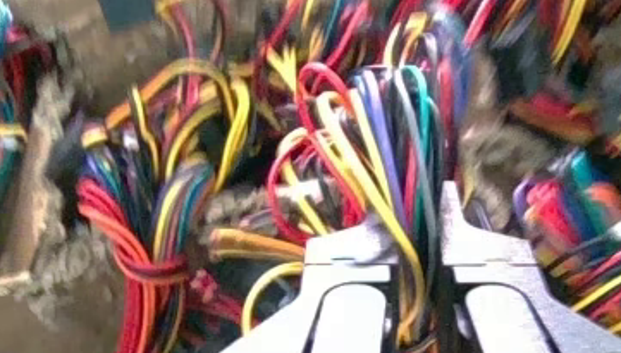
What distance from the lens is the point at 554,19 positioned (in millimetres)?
282

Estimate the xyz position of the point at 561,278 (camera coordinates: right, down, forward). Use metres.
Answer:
(0.068, 0.027, 0.197)

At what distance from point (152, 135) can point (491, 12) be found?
0.127 metres

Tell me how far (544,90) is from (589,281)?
9.0 cm

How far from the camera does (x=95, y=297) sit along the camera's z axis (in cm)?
24.4

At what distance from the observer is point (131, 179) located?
0.224 m

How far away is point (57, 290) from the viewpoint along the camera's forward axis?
0.772ft

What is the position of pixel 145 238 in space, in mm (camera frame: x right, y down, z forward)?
(-48, 18, 224)

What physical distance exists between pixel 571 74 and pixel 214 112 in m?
0.156

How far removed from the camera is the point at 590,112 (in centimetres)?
25.7

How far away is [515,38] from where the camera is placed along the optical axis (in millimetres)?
242

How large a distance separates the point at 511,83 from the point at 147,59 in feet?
0.439

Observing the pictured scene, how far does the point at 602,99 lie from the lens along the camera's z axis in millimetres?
241

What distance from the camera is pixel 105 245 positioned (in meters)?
0.236

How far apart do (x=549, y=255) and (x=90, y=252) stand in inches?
5.43

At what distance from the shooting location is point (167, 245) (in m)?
0.223

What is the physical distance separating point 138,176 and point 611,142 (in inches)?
5.92

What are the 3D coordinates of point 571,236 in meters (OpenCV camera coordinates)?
(0.072, 0.016, 0.200)
